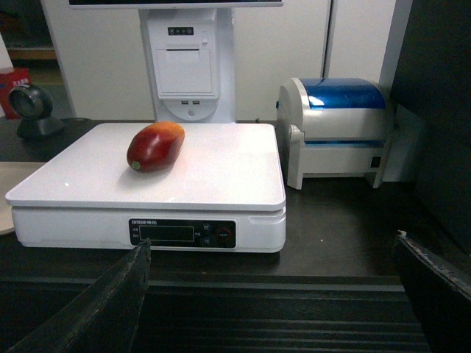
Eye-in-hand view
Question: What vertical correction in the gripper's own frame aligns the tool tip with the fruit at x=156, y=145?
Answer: Down by 82 mm

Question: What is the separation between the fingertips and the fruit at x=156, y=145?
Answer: Roughly 317 mm

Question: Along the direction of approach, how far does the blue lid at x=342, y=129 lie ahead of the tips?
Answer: Roughly 389 mm

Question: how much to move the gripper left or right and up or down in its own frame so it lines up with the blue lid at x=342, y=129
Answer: Right by 152 mm / down by 96 mm

